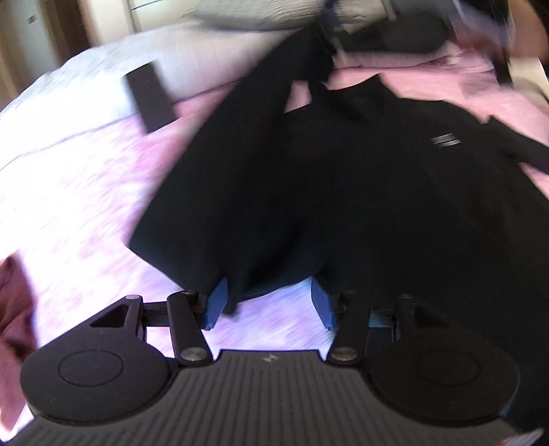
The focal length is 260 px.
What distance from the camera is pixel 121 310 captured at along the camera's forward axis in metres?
0.08

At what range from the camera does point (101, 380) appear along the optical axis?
4.3 cm

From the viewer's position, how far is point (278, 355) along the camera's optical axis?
0.06 metres

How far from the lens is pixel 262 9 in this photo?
434mm

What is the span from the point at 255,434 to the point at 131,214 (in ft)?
0.99

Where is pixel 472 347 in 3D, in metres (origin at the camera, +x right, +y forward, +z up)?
(0.059, 0.052, -0.037)

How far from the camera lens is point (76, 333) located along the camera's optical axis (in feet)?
0.18

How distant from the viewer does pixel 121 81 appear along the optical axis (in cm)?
39.1

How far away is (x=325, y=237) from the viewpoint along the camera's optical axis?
23.8 cm

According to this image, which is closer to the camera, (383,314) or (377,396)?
(377,396)

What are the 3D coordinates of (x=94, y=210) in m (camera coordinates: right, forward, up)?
(-0.244, 0.287, 0.019)

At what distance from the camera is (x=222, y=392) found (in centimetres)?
4.8

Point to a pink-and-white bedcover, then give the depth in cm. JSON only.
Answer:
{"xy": [69, 192], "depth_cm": 31.2}

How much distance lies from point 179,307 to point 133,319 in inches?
0.72

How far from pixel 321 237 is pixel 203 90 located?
0.42 metres

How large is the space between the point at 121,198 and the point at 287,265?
23.7cm

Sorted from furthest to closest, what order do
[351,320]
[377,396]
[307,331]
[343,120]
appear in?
[343,120] > [307,331] > [351,320] > [377,396]

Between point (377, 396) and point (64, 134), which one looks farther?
point (64, 134)
